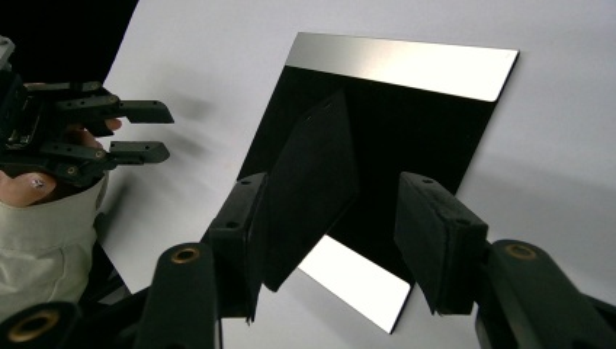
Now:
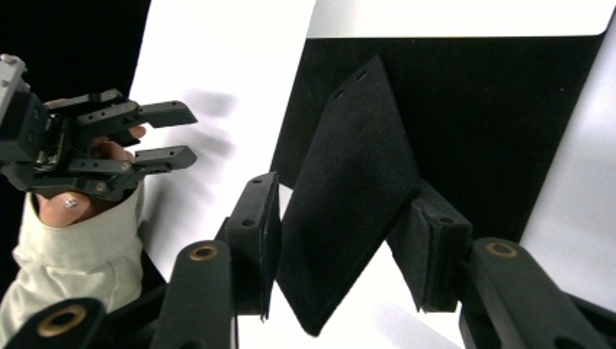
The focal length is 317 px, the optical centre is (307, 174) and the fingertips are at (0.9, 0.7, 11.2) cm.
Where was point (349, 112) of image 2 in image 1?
[314, 133]
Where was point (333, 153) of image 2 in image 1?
[298, 164]
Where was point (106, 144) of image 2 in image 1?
[78, 132]
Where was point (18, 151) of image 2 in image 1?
out of view
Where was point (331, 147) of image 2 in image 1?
[297, 159]
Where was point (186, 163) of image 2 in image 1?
[159, 159]
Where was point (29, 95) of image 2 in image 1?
[14, 75]
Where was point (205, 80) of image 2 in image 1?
[185, 85]
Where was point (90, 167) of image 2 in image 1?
[63, 151]
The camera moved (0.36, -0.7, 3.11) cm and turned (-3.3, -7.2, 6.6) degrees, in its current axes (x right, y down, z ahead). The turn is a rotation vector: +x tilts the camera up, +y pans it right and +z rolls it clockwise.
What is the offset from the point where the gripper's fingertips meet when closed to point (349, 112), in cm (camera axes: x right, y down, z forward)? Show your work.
Same point in image 1: (314, 133)
Lens distortion: small
Without the rotation = (314, 133) rotated by (3.3, 7.2, -6.6) degrees = (348, 111)
Disparity in x = 348 - 349 = -1 px, too small to triangulate
Estimated depth ≈ 15.3 cm
Right of the camera = (x - centre x) · depth / focal length = (349 - 307) · 15.3 / 317 = 2.0 cm
Down from the camera = (y - centre y) · depth / focal length = (112 - 174) · 15.3 / 317 = -3.0 cm
Offset = (right, down, depth) - fingertips = (2.0, -3.0, 15.3) - (0.9, 0.7, 11.2) = (1.1, -3.7, 4.1) cm
Between the fingers? no
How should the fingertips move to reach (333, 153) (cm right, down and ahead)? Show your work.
Same point in image 1: (298, 164)
Lens distortion: small
Without the rotation = (298, 164) rotated by (3.3, 7.2, -6.6) degrees = (336, 144)
Disparity in y = 144 - 153 = -9 px, too small to triangulate
Estimated depth ≈ 13.9 cm
Right of the camera = (x - centre x) · depth / focal length = (333 - 307) · 13.9 / 317 = 1.1 cm
Down from the camera = (y - centre y) · depth / focal length = (153 - 174) · 13.9 / 317 = -0.9 cm
Offset = (right, down, depth) - fingertips = (1.1, -0.9, 13.9) - (0.9, 0.7, 11.2) = (0.2, -1.6, 2.7) cm
Between the fingers? no
